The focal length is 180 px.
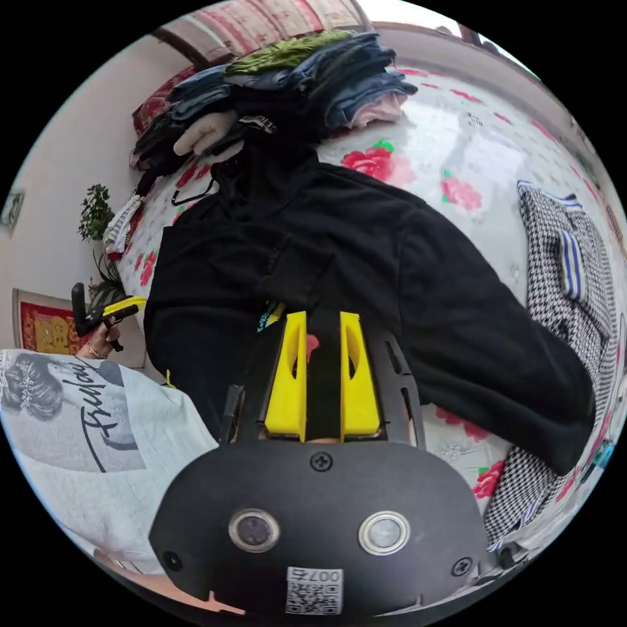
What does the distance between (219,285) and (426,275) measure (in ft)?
1.17

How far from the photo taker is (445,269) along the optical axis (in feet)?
0.70

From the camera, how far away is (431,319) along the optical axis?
21.7 cm

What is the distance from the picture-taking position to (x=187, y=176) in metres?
0.59

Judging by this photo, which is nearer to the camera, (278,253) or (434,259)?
(434,259)

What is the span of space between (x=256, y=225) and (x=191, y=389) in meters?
0.37

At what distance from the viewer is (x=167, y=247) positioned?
16.72 inches

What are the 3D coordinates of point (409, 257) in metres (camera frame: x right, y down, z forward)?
(0.140, -0.088, 0.233)

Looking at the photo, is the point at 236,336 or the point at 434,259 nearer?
the point at 434,259

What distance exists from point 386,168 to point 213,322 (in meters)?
0.47

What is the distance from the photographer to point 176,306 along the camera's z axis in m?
0.37

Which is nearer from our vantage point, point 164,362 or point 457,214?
point 457,214

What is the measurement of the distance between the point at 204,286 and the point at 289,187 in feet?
0.87

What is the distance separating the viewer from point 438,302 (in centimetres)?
21.5

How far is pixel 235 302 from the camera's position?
1.021 ft

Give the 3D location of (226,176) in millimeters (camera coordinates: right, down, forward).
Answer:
(-222, -374, 365)

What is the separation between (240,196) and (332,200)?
0.692 feet

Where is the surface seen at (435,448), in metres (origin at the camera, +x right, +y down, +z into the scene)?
(0.188, 0.195, 0.199)

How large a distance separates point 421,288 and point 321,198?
227 millimetres

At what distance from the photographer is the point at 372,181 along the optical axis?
0.840 ft

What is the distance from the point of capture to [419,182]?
25.7 cm
